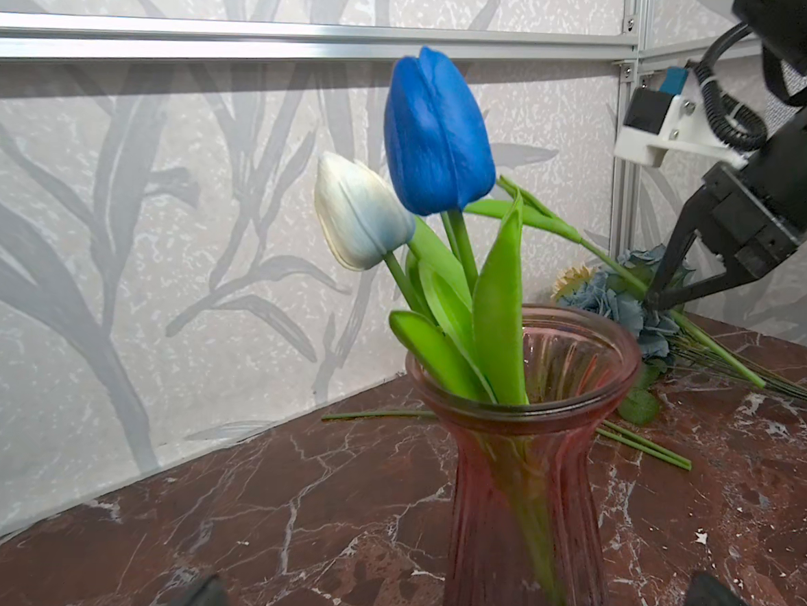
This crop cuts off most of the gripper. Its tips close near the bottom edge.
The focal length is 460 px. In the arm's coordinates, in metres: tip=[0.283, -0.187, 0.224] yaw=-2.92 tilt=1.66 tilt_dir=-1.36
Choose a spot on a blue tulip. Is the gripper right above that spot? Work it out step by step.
Blue tulip: pixel (436, 134)
Going straight down, the gripper lands: below the image
Offset right in the image ≈ 0.002 m
Offset up in the image ≈ 0.060 m
Image right, in the arm's axes = (cos(yaw), sin(yaw)) = (cos(-2.92), sin(-2.92)) = (-0.976, -0.220)
Image up, in the arm's axes = (-sin(yaw), cos(yaw)) = (0.220, -0.976)
Move = offset right · image right + offset up · image up = 0.002 · (-0.976, -0.220) + 0.060 · (0.220, -0.976) = (0.011, -0.059) m
New position = tip + move = (0.283, -0.187) + (0.011, -0.059) = (0.294, -0.246) m
Length of the move = √(0.011² + (-0.059)²) = 0.060 m
Lined up (within 0.02 m)? 0.060 ≥ 0.02, so no
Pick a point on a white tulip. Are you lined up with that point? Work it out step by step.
White tulip: pixel (358, 218)
Going straight down, the gripper lands: below the image
Offset right in the image ≈ -0.032 m
Offset up in the image ≈ 0.111 m
Image right, in the arm's axes = (cos(yaw), sin(yaw)) = (cos(-2.92), sin(-2.92)) = (-0.976, -0.220)
Image up, in the arm's axes = (-sin(yaw), cos(yaw)) = (0.220, -0.976)
Move = offset right · image right + offset up · image up = -0.032 · (-0.976, -0.220) + 0.111 · (0.220, -0.976) = (0.056, -0.101) m
New position = tip + move = (0.283, -0.187) + (0.056, -0.101) = (0.339, -0.288) m
Length of the move = √(0.056² + (-0.101)²) = 0.115 m
Lined up (within 0.02 m)? 0.115 ≥ 0.02, so no
